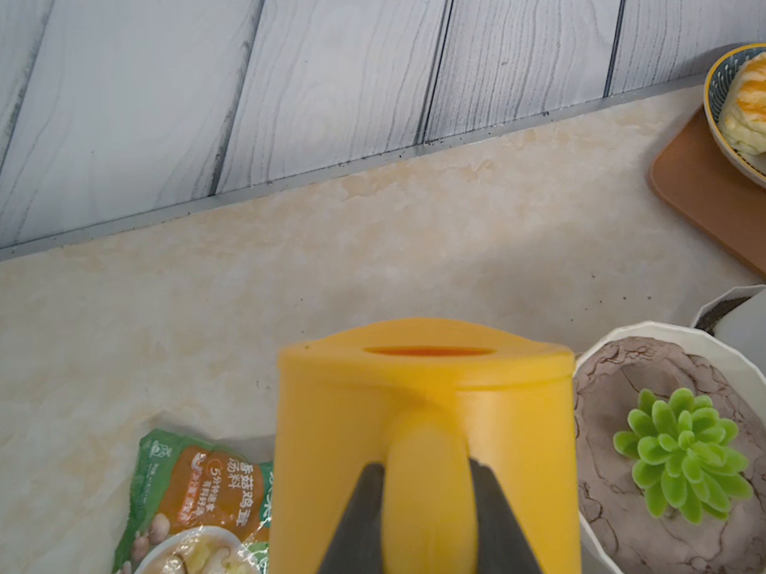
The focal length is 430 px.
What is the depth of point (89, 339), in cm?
38.7
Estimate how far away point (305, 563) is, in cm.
8.7
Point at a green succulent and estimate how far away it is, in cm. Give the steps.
Pixel: (685, 472)
Opposite edges: (634, 480), (737, 426)
Apparent span = √((737 − 634)² + (480 − 426)²) = 116 px
True span ≈ 6.5 cm
Depth = focal length × true span / apparent span = 430 × 6.5 / 116 = 24.1 cm
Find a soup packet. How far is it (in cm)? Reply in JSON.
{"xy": [194, 544], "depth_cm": 30.7}
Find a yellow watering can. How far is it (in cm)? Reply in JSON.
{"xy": [435, 493], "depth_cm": 6.5}
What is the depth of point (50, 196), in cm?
39.4
